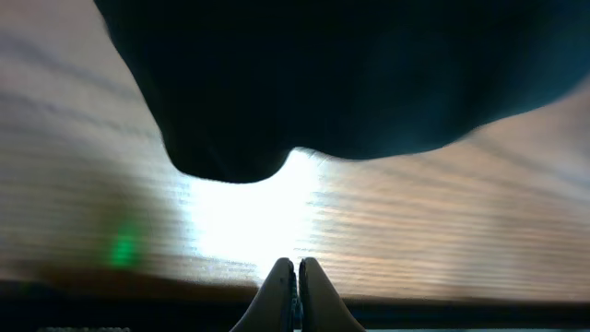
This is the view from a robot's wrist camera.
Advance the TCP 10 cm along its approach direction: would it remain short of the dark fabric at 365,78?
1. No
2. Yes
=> 1
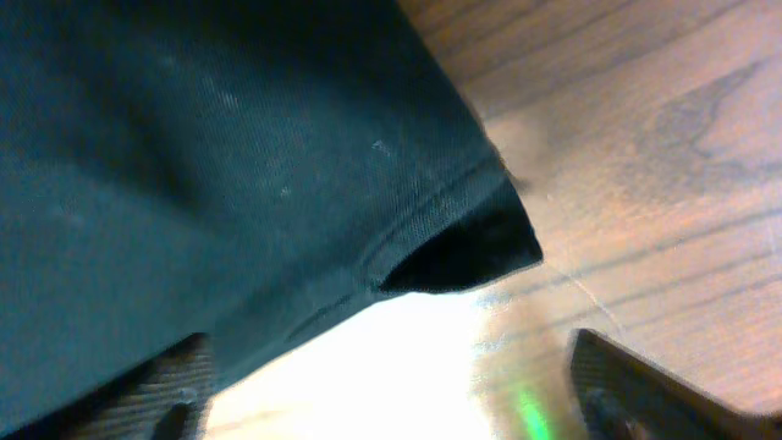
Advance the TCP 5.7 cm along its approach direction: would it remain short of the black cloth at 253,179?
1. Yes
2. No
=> 2
